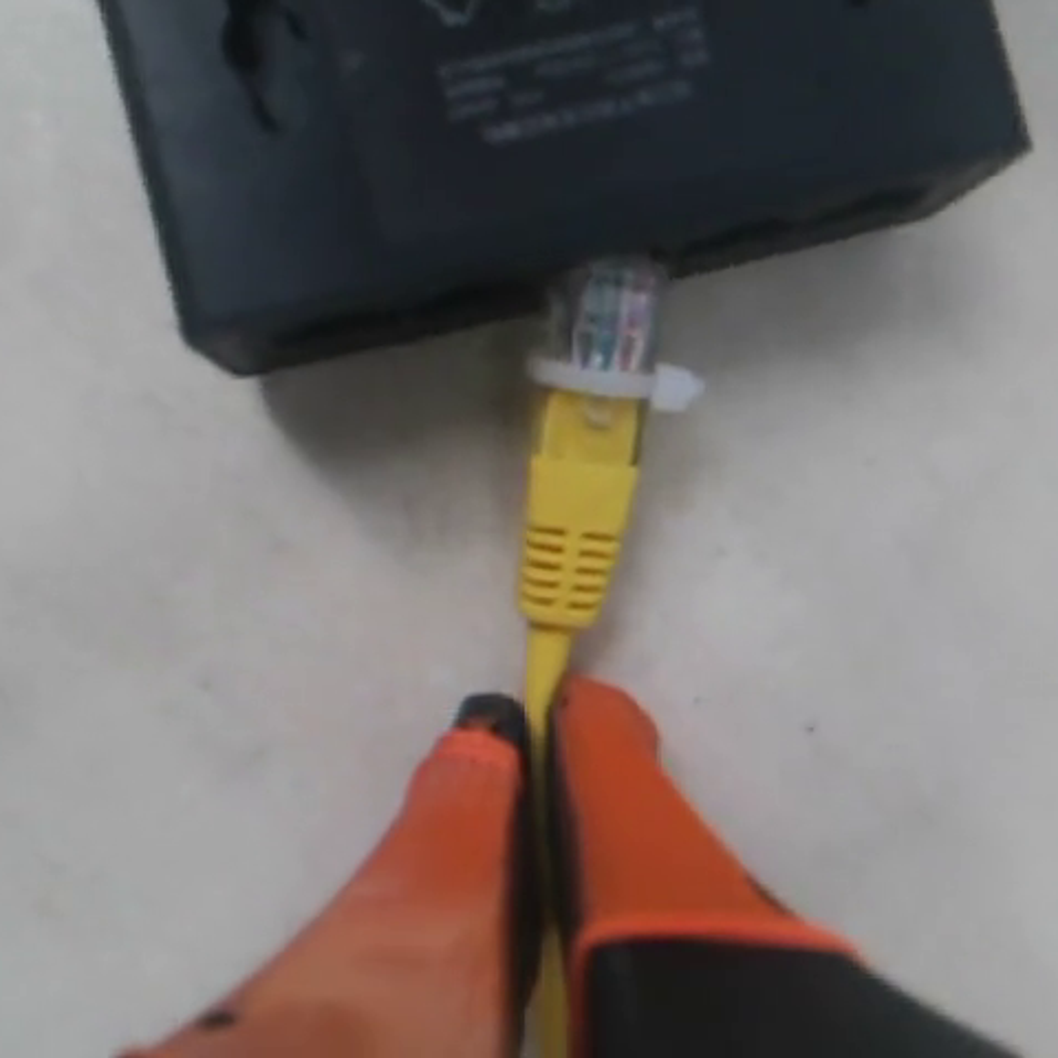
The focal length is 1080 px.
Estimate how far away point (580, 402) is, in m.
0.11
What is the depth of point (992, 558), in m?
0.13
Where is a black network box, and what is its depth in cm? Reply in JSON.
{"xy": [378, 170], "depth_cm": 9.5}
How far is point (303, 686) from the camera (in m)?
0.12
